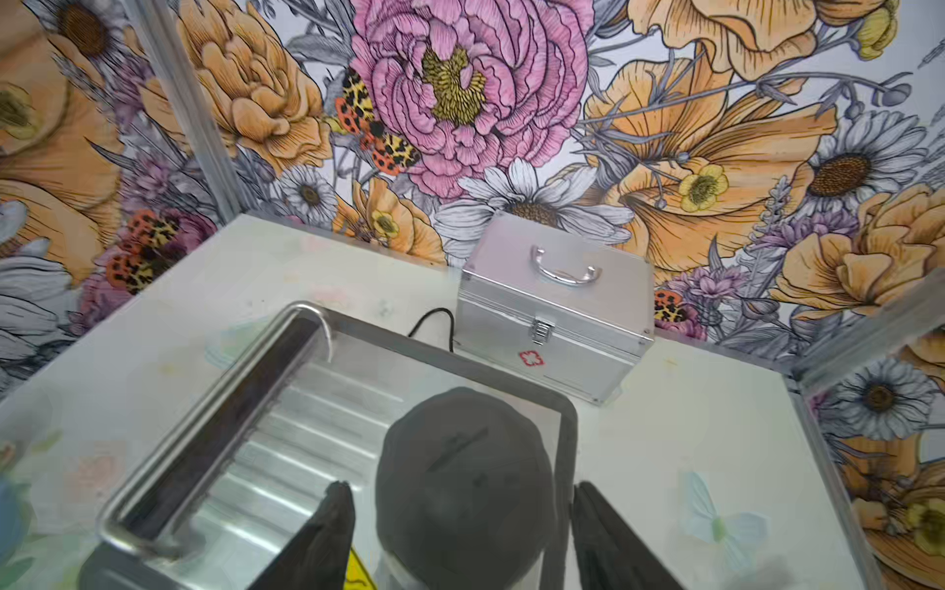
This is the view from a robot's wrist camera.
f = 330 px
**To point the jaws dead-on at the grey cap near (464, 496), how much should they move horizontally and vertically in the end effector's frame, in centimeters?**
Move 0.1 centimeters left and 2.5 centimeters down.

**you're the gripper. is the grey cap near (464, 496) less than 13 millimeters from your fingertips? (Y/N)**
N.

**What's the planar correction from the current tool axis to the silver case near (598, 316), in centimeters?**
Shift 16.9 centimeters right and 11.0 centimeters down.

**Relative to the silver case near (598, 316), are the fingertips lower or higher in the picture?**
In the picture, the fingertips appear lower than the silver case near (598, 316).

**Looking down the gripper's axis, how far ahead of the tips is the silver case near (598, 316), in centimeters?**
Roughly 31.4 centimeters ahead of the tips.

